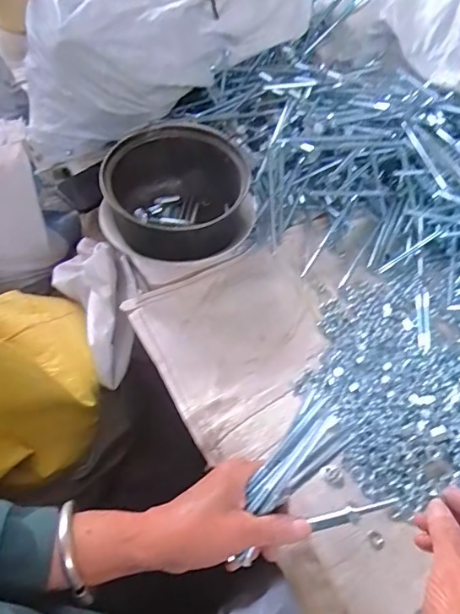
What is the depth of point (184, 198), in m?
0.546
